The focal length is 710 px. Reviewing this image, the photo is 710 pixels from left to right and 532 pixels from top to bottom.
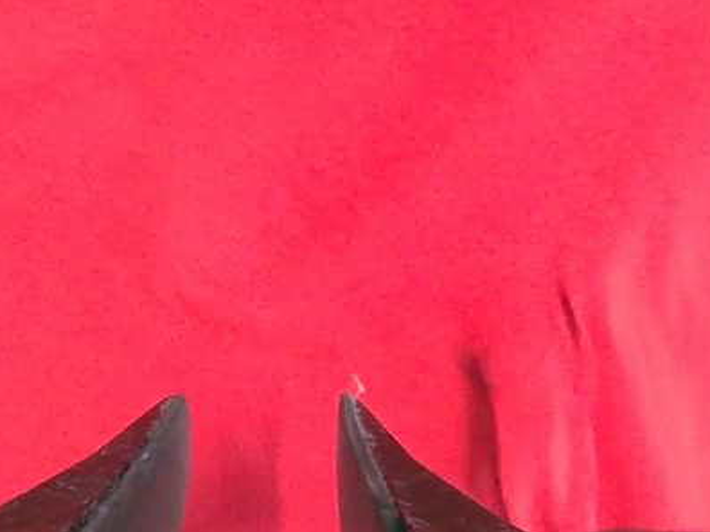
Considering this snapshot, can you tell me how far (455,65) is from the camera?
18.3 centimetres

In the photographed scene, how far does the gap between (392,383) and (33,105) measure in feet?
0.396

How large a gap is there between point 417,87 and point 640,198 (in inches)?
2.80

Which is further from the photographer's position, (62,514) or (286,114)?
(286,114)

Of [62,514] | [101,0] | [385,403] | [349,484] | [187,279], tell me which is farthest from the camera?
[385,403]

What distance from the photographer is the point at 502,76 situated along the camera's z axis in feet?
0.612

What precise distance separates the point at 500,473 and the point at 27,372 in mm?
144

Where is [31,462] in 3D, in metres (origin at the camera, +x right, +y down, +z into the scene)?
(-0.090, 0.054, 0.185)

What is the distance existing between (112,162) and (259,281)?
0.048m

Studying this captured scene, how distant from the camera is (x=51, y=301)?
6.94 inches

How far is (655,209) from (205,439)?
142mm

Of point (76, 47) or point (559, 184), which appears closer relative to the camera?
point (76, 47)

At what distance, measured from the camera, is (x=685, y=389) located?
0.736 feet

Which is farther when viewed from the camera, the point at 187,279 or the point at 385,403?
the point at 385,403

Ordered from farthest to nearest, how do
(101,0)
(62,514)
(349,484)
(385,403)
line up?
(385,403)
(101,0)
(349,484)
(62,514)

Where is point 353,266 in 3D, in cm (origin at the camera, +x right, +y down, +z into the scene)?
(-0.1, 0.1, 19.4)

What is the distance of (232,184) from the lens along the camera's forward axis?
0.181 m

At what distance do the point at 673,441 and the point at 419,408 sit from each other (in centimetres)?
8.4

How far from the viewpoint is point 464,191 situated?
190 mm

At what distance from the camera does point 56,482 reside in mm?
92

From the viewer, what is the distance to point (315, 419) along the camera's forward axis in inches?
7.98

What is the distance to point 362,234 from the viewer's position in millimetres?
191

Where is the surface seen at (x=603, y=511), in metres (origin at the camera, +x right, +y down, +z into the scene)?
(0.081, 0.081, 0.233)
